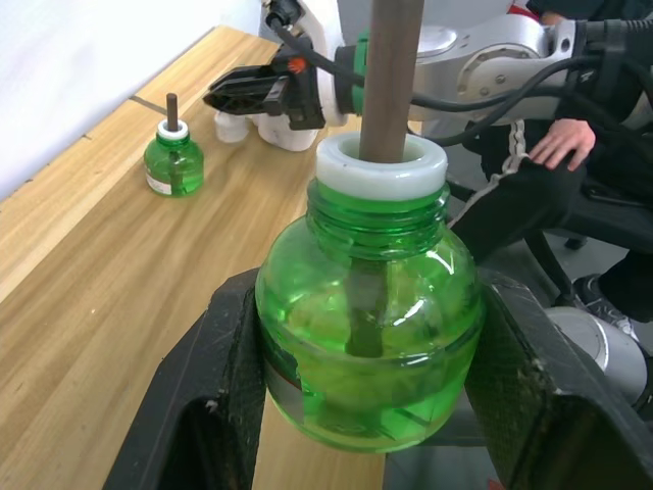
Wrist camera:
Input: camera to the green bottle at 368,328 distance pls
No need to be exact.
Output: I'd estimate 7 cm.
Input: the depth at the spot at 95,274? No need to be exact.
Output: It's 24 cm away.
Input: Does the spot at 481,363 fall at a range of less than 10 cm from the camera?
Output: Yes
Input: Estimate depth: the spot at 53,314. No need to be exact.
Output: Looks like 22 cm.
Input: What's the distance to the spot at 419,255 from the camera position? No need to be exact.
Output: 7 cm.
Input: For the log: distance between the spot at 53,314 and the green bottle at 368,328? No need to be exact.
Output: Best guess: 22 cm.
